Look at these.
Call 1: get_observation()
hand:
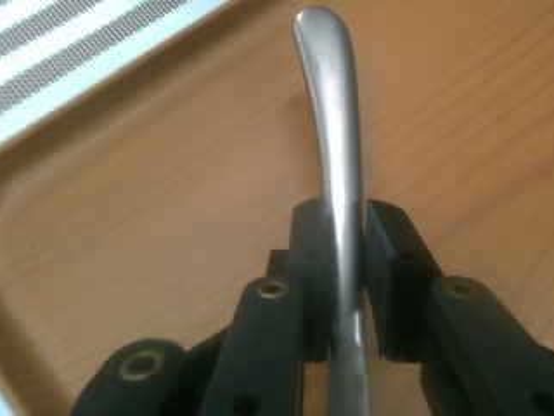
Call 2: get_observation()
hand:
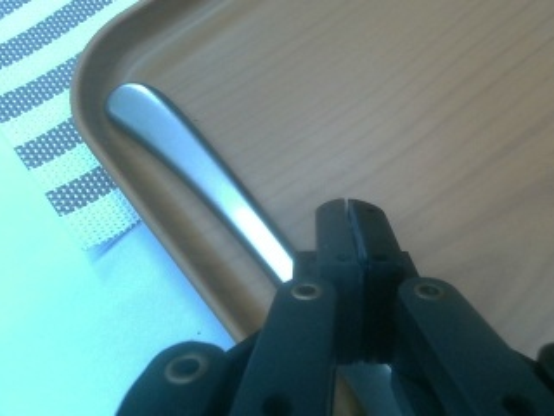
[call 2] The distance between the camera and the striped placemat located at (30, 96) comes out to 143 millimeters.
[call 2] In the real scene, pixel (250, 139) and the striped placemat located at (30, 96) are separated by 83 millimeters, point to point.
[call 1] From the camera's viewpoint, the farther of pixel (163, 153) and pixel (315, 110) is pixel (163, 153).
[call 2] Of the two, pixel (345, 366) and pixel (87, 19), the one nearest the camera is pixel (345, 366).
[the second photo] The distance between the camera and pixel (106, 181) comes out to 132 millimeters.
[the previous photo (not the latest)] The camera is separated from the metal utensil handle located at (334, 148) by 97 millimeters.
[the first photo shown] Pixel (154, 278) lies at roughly 134 millimeters from the camera.
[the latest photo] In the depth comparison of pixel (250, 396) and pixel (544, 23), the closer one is pixel (250, 396).
